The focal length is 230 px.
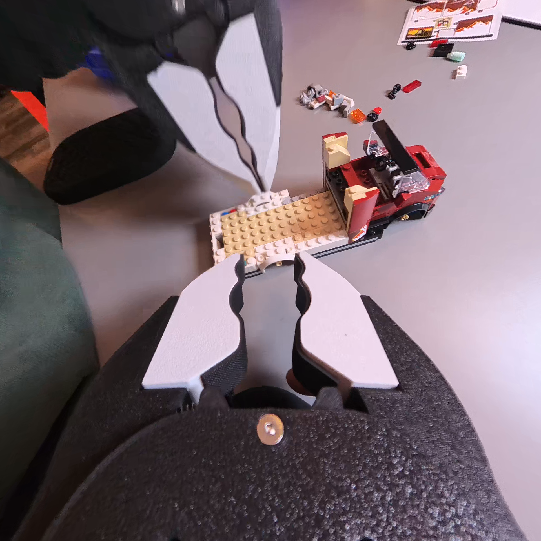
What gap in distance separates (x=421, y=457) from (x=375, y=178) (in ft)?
0.536

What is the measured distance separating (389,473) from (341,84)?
35.1 centimetres

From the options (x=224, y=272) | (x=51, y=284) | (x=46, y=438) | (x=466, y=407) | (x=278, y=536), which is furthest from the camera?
(x=51, y=284)

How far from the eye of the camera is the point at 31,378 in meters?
0.160

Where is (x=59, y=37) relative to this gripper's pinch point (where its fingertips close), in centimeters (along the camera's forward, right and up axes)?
(4.0, -17.1, 18.1)

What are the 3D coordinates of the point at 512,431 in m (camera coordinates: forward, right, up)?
(0.125, 0.133, -0.088)

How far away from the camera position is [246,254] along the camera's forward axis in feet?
0.598

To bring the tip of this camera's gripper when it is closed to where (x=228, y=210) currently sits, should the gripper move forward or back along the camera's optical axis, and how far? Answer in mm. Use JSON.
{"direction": "forward", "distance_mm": 64}

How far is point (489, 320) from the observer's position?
147 millimetres

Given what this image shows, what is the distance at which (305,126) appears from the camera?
25.5 cm

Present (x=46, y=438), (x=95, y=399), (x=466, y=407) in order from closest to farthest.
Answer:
1. (x=95, y=399)
2. (x=466, y=407)
3. (x=46, y=438)

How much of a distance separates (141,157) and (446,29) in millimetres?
390

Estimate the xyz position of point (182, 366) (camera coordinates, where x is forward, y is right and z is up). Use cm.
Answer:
(6.7, -2.6, -2.8)

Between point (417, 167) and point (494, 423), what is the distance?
0.151 m

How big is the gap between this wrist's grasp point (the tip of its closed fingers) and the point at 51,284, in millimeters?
206

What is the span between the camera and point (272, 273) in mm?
193

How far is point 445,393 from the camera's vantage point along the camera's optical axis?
0.198 ft

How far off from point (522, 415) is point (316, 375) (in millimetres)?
146

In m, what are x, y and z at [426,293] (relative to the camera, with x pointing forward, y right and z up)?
(0.161, 0.111, -0.016)

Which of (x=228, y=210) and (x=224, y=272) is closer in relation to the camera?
(x=224, y=272)

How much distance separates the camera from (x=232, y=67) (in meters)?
0.123

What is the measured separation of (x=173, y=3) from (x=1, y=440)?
10.39 inches

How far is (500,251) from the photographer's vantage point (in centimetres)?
16.1

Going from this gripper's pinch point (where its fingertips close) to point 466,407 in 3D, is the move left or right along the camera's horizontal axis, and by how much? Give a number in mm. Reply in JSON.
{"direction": "right", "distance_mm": 115}

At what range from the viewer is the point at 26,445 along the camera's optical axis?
0.155m

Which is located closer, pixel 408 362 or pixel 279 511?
pixel 279 511

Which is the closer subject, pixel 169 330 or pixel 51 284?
pixel 169 330
